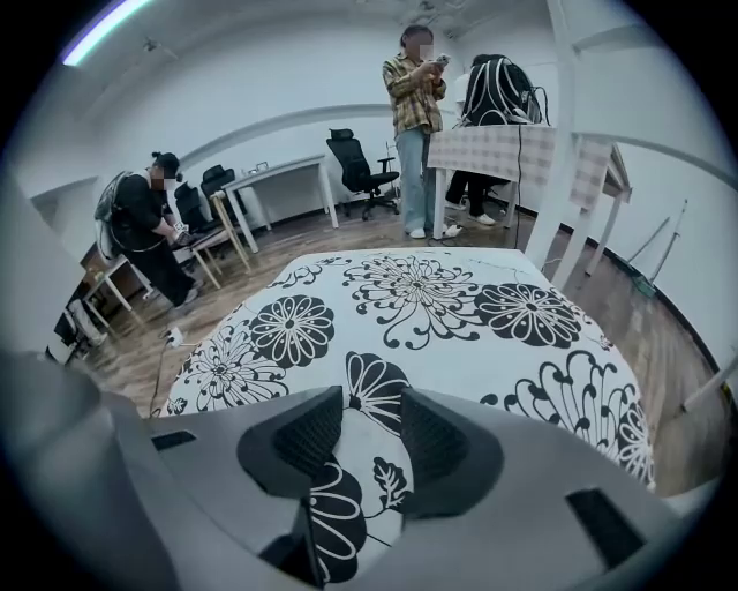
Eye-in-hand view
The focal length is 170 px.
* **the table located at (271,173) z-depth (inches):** 47.8
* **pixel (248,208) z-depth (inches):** 78.3
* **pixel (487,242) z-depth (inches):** 46.6
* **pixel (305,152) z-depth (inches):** 72.5
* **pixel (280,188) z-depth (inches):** 80.0
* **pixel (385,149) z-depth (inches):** 83.4
